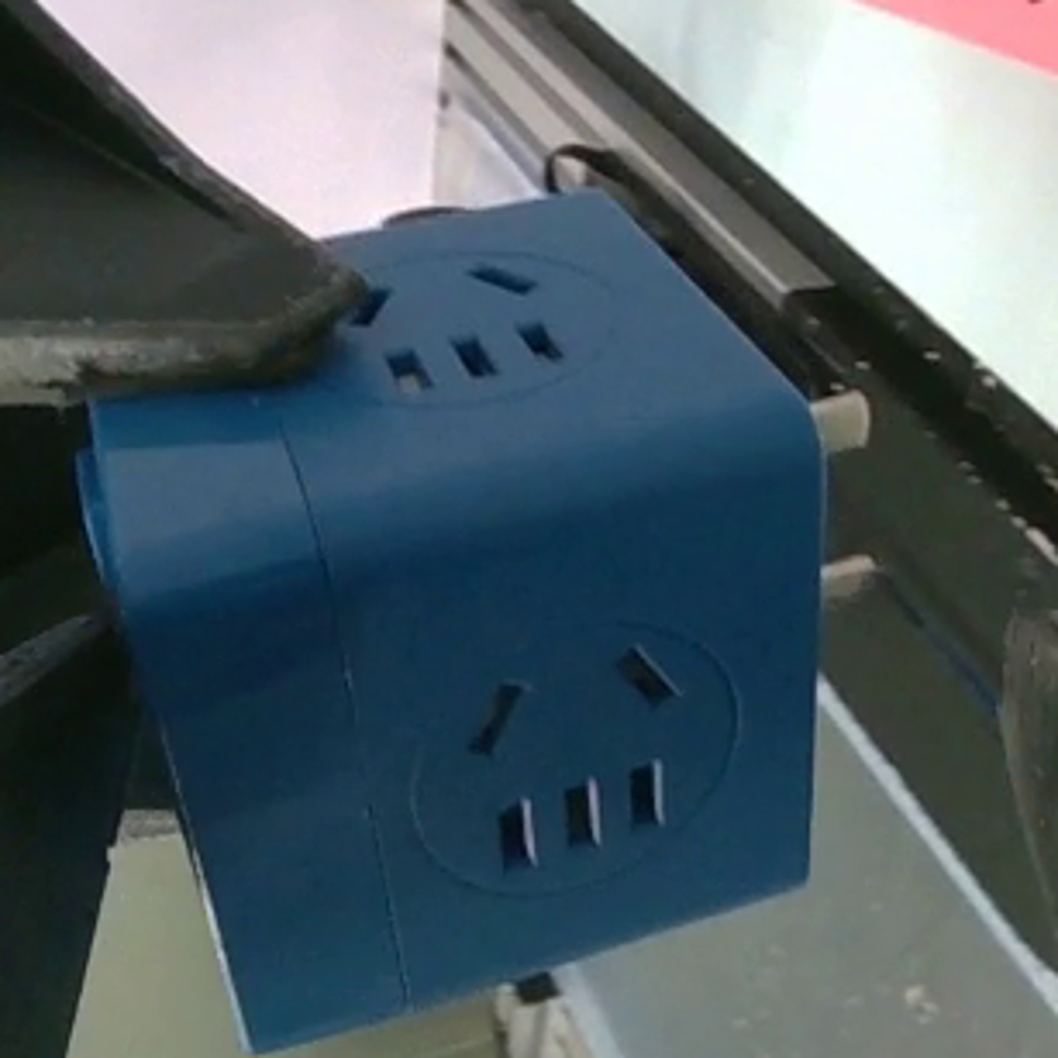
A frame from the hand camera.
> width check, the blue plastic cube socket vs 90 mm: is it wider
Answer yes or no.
No.
